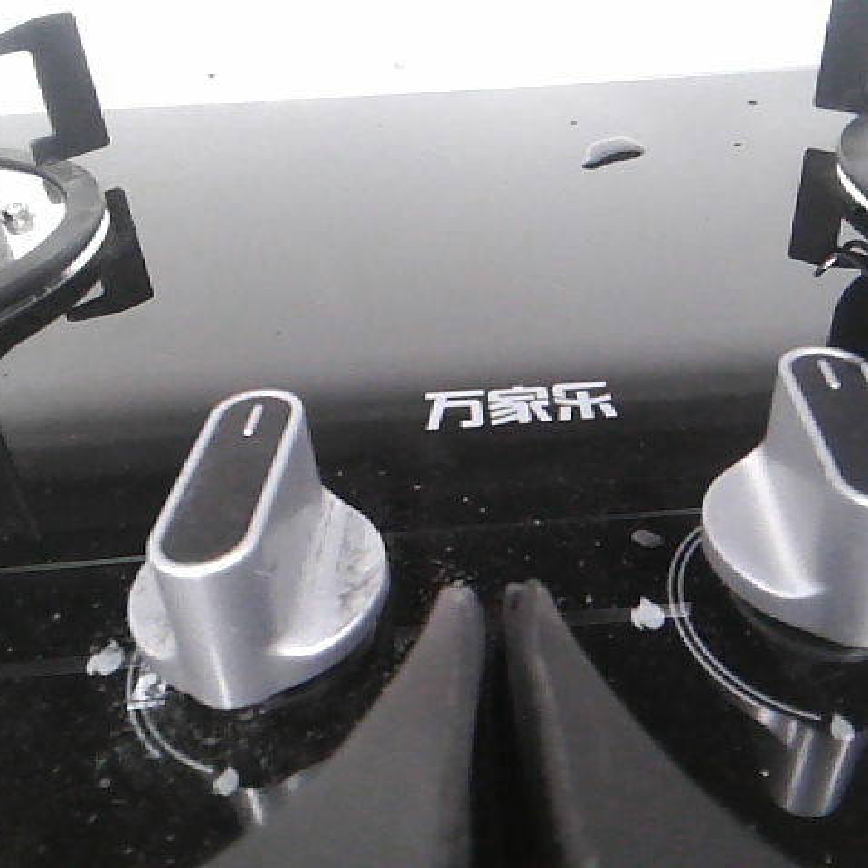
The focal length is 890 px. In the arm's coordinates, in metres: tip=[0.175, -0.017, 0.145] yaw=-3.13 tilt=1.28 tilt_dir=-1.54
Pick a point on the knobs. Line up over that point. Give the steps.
Knobs: pixel (261, 545)
Spot straight below the gripper: (498, 803)
Offset right in the image ~ -0.033 m
Offset up in the image ~ 0.016 m
Image right, in the arm's axes = (cos(yaw), sin(yaw)) = (cos(-3.13), sin(-3.13)) = (-1.000, -0.012)
Image up, in the arm's axes = (-sin(yaw), cos(yaw)) = (0.012, -1.000)
Move = offset right * image right + offset up * image up = -0.033 * (-1.000, -0.012) + 0.016 * (0.012, -1.000) = (0.033, -0.016) m
New position = tip + move = (0.175, -0.017) + (0.033, -0.016) = (0.208, -0.033) m
Distance to move = sqrt(0.033**2 + (-0.016)**2) = 0.037 m
Already lined up (within 0.02 m)? 0.037 >= 0.02, so no
